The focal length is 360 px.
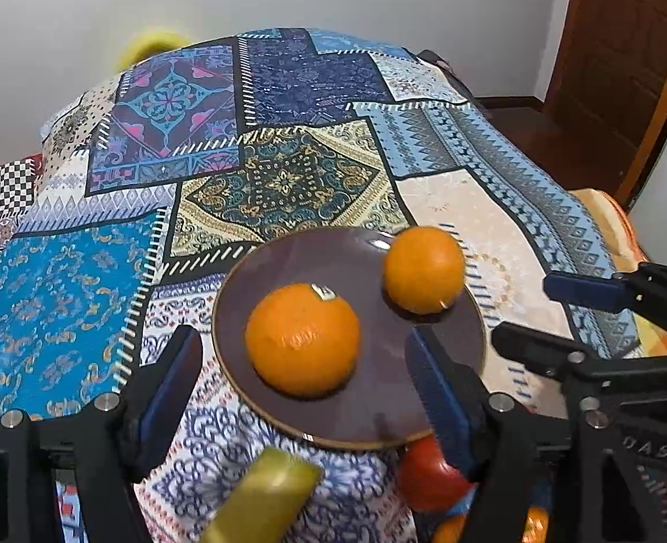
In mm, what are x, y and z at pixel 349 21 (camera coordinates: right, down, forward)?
(84, -984, 1166)

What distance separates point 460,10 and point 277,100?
1443 millimetres

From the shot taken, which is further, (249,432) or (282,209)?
(282,209)

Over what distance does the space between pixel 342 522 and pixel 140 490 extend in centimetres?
11.8

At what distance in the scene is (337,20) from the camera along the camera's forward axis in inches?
45.10

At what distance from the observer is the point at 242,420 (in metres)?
0.20

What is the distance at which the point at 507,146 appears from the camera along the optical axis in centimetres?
39.7

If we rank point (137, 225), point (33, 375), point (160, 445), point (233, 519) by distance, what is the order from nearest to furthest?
point (160, 445)
point (233, 519)
point (33, 375)
point (137, 225)

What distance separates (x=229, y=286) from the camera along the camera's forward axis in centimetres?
25.2

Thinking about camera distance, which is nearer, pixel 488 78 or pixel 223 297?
pixel 223 297

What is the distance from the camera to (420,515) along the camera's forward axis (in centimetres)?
16.8

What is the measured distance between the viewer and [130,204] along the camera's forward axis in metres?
0.35

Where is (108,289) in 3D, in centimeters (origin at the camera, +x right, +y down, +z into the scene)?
(-19.8, 2.0, 27.1)

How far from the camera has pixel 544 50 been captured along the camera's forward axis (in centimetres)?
157.9

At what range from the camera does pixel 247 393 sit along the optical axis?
19.5 cm

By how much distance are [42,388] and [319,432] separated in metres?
0.20

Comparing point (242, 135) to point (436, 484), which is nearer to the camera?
point (436, 484)

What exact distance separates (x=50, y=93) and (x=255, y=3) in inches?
33.12

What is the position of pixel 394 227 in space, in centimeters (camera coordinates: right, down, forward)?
(5.9, -4.2, 33.8)

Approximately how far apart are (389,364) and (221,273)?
0.478 ft

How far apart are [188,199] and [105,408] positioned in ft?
1.06

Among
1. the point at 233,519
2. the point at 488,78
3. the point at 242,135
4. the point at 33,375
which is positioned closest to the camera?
the point at 233,519

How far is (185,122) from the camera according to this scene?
39.9 centimetres
